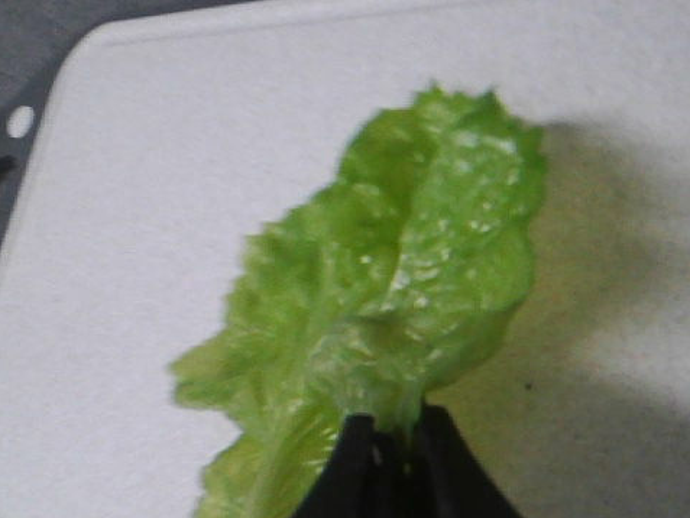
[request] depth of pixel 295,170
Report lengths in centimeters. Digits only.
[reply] 21.9
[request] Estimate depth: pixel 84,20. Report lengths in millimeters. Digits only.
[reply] 328
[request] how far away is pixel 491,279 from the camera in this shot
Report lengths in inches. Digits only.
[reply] 5.0
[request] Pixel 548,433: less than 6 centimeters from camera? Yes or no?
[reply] no
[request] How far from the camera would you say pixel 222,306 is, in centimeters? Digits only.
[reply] 22.0
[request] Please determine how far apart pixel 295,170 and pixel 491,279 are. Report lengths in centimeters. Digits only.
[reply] 10.6
